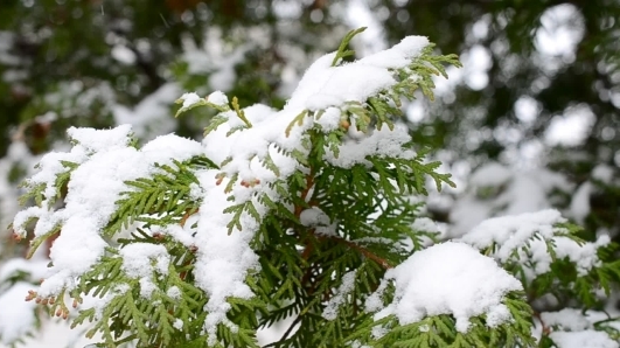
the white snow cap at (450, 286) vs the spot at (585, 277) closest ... the white snow cap at (450, 286)
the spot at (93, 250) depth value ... 594 millimeters
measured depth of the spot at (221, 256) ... 608 millimeters
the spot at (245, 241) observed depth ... 614 millimeters
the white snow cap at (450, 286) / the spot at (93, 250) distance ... 214 millimeters
